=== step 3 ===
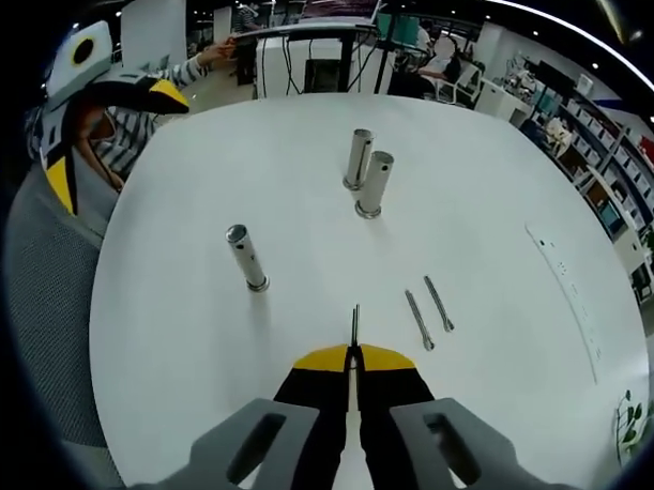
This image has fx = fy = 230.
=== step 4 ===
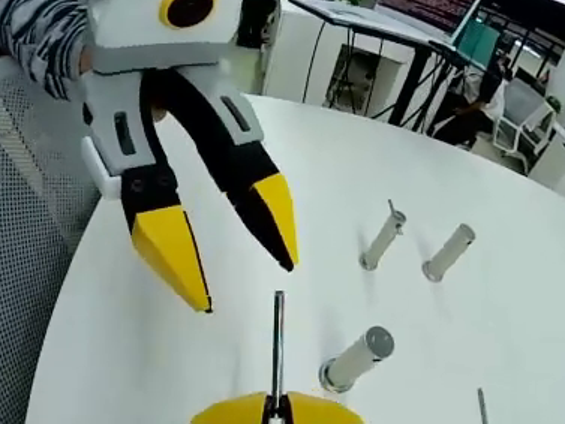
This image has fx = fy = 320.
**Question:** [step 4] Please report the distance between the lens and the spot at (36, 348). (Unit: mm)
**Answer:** 185 mm

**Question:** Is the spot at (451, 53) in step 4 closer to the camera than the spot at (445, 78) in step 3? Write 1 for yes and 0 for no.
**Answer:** 1

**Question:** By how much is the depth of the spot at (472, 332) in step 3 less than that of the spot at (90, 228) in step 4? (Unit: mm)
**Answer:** 87 mm

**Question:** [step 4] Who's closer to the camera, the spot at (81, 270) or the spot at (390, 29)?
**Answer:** The spot at (81, 270)

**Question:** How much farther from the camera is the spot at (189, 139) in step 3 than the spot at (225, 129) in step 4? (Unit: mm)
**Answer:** 144 mm

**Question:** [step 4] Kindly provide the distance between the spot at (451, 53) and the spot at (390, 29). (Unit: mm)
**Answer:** 122 mm

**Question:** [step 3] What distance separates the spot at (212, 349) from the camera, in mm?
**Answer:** 142 mm

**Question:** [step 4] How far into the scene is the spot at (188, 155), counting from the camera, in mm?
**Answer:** 347 mm

